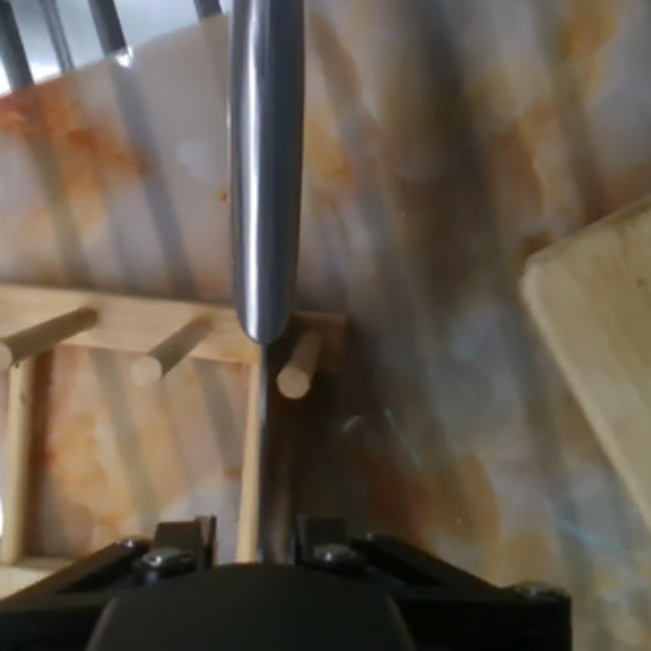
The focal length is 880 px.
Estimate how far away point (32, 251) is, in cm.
35.5
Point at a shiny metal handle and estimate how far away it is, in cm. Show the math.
Location: (267, 26)
Edge pixels: (230, 145), (300, 145)
Span in pixels = 300 - 230 = 70 px
Physical span: about 2.0 cm
Distance = focal length * physical span / span in pixels = 880 * 2.0 / 70 = 25.1 cm
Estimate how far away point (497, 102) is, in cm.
33.2
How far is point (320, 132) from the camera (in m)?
0.34
